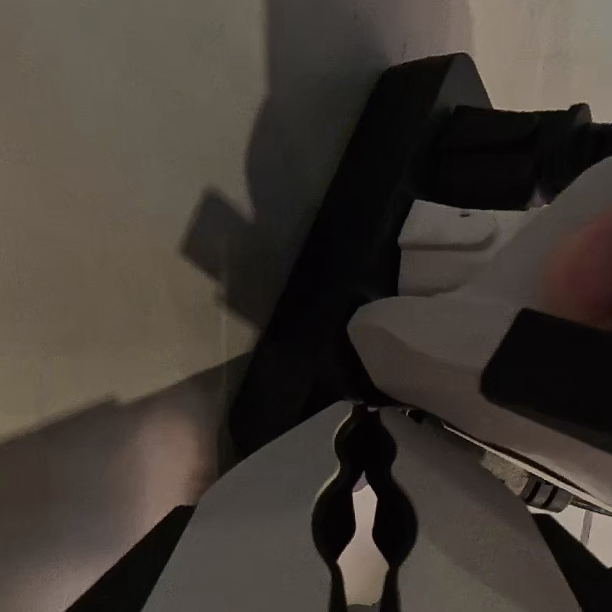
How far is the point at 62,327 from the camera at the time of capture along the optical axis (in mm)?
116

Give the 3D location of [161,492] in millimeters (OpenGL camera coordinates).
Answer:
(-34, -45, -132)

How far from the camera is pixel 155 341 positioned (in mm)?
131

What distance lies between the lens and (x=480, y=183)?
0.487ft

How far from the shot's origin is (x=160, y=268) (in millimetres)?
131

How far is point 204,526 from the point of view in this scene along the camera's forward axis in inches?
3.52

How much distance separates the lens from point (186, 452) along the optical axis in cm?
13.6

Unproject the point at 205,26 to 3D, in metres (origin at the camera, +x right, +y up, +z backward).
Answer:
(-0.019, 0.054, -0.138)

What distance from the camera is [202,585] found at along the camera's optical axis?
7.7 cm

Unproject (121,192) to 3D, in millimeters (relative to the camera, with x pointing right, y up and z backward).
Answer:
(-35, 20, -125)

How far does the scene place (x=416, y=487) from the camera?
0.095 m

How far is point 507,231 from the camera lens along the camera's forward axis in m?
0.131
